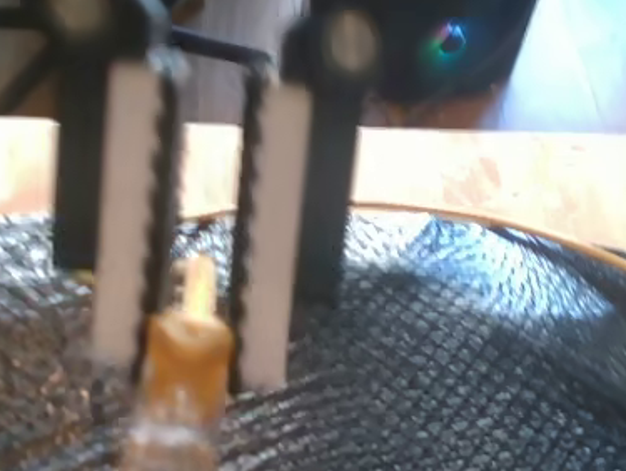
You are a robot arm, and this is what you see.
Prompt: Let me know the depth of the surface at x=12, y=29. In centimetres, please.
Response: I'd estimate 188 cm.

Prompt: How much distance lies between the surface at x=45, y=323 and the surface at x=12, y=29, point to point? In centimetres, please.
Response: Straight line: 151 cm.

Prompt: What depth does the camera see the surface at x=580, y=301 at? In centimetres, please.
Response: Its depth is about 54 cm.

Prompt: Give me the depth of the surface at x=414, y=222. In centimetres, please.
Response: It's about 57 cm away.

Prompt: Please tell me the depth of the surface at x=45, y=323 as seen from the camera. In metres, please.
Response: 0.49 m.

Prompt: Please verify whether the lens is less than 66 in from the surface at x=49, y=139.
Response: yep

